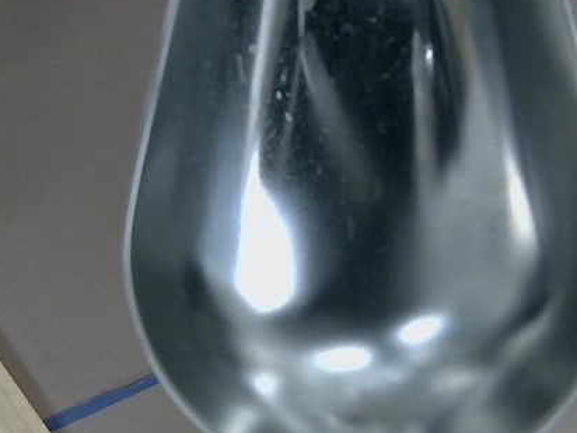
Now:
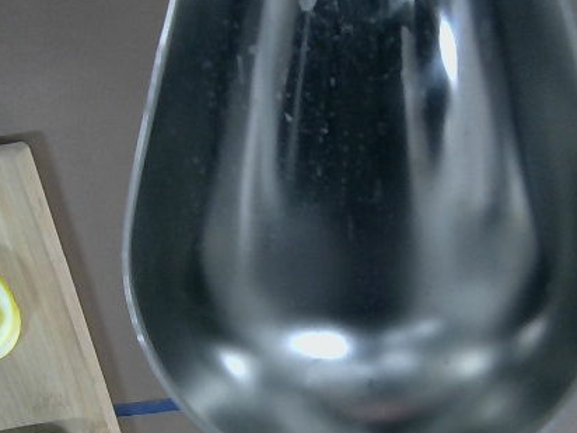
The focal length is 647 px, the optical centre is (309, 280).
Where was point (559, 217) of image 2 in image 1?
moved
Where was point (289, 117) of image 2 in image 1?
moved
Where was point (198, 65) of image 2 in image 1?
moved
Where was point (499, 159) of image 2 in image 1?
moved
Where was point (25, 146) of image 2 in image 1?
out of view
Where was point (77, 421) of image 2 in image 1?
out of view
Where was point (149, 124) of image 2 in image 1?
moved
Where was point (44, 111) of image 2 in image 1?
out of view
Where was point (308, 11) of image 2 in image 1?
moved
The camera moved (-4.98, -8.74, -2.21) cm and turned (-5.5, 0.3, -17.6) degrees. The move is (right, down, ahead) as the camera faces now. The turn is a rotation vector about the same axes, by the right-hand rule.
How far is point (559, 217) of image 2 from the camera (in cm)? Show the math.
In image 1: it moved, so can't triangulate
Estimated depth ≈ 15.9 cm
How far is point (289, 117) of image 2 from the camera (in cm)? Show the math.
In image 1: it moved, so can't triangulate
Estimated depth ≈ 15.2 cm
